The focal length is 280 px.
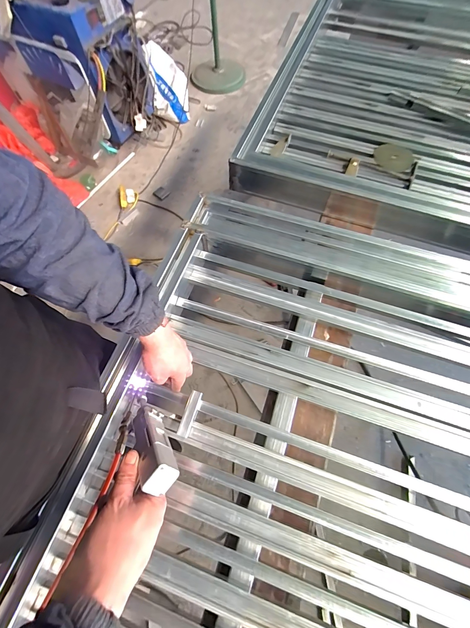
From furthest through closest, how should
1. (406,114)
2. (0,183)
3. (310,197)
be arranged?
(406,114)
(310,197)
(0,183)

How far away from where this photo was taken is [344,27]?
1.05 metres

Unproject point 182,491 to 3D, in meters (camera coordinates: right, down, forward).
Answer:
(-0.092, 0.310, 0.492)

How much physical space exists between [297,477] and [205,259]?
491 mm

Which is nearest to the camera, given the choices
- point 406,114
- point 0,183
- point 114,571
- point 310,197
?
point 0,183

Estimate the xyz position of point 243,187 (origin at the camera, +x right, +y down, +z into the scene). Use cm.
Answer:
(2.5, -36.2, 80.1)

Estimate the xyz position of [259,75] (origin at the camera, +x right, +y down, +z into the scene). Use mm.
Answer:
(174, -1695, 1999)

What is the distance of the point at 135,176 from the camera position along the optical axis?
175.8cm

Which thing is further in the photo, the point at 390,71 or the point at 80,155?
the point at 80,155

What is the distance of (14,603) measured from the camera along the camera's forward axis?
0.41 meters

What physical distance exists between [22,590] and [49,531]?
7.1 centimetres

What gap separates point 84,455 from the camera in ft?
1.64

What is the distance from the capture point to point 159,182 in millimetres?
1722

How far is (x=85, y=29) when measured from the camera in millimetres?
1315

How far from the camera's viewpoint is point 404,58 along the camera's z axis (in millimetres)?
961

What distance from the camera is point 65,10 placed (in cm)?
125.9

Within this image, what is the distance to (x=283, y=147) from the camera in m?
0.79

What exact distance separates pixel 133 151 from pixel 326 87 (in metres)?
1.40

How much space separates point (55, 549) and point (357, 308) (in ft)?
2.33

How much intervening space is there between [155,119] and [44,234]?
6.493 ft

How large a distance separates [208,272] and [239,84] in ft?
6.76

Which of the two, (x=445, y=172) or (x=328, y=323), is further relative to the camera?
(x=445, y=172)
